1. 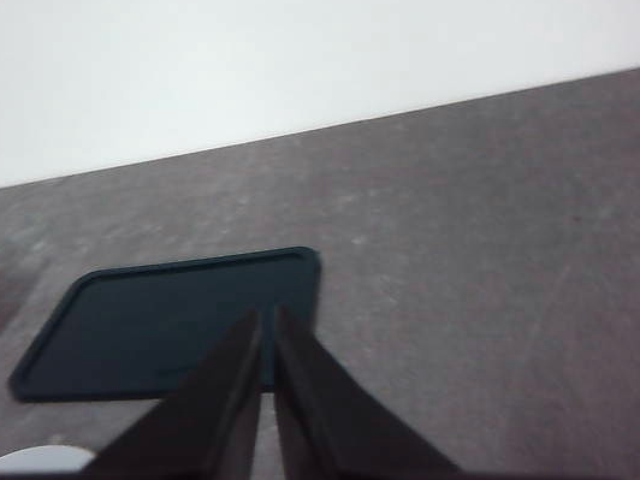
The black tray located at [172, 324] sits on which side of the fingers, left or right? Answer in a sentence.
Pretty sure it's left.
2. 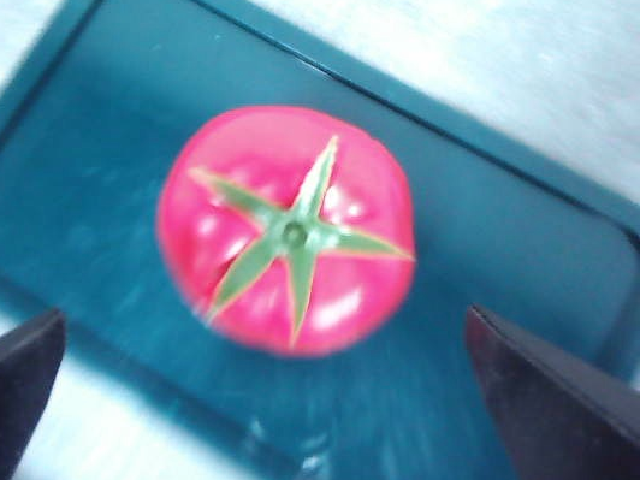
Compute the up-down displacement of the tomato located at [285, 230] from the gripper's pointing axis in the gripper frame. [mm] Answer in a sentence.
Nudge it 10 millimeters up.
